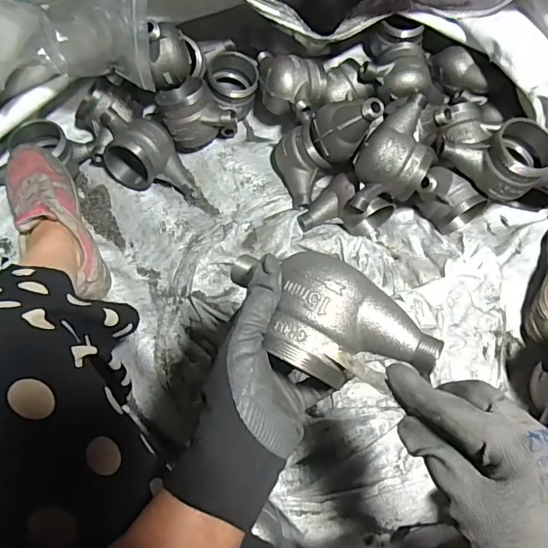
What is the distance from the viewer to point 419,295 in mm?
628

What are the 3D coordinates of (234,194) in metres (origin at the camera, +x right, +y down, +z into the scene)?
(-0.062, -0.125, 0.764)

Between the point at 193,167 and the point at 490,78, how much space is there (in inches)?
18.56

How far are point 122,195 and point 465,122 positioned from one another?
0.52 meters

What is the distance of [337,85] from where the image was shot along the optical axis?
75.0 cm

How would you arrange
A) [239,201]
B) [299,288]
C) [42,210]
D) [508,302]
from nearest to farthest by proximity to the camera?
[299,288]
[42,210]
[508,302]
[239,201]

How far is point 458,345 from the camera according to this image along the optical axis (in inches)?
25.40

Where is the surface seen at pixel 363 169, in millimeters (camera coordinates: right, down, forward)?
(117, -138, 640)

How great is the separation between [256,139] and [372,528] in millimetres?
585

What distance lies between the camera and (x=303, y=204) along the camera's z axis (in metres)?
0.72

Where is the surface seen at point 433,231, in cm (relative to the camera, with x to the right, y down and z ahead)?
(22.6, -6.0, 68.9)

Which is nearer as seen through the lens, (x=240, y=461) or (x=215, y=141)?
(x=240, y=461)

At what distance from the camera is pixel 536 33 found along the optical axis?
664 millimetres

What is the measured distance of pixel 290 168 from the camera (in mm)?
724

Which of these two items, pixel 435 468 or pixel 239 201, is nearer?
pixel 435 468

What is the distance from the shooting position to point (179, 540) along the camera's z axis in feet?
0.88

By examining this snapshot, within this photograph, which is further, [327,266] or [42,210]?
[42,210]

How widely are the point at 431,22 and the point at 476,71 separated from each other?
102 mm

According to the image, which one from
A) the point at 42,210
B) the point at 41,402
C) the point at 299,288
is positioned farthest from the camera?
the point at 42,210

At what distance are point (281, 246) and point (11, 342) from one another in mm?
434

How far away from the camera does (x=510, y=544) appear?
25.4 centimetres

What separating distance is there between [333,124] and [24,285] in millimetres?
429

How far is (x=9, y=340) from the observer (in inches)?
12.04
